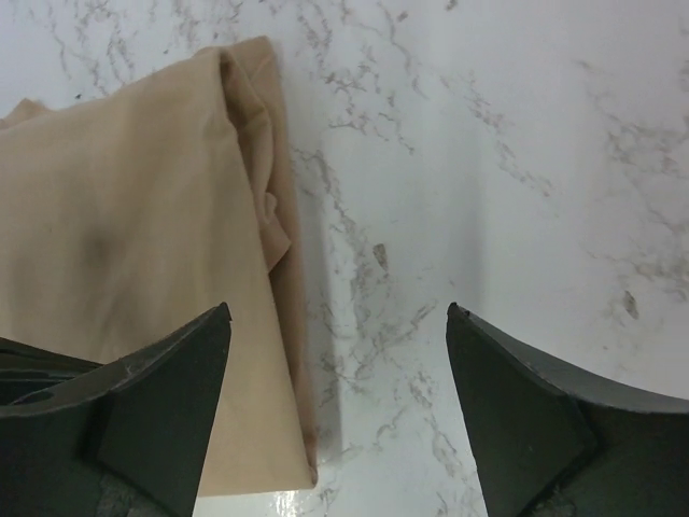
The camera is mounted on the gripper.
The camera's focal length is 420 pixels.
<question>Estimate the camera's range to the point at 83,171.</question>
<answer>It's 22 cm away.</answer>
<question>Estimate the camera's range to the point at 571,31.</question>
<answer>It's 23 cm away.</answer>
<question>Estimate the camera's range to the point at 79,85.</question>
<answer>It's 29 cm away.</answer>
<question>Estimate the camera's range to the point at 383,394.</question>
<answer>It's 23 cm away.</answer>
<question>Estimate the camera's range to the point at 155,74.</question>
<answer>It's 22 cm away.</answer>
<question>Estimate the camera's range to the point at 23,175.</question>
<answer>It's 23 cm away.</answer>
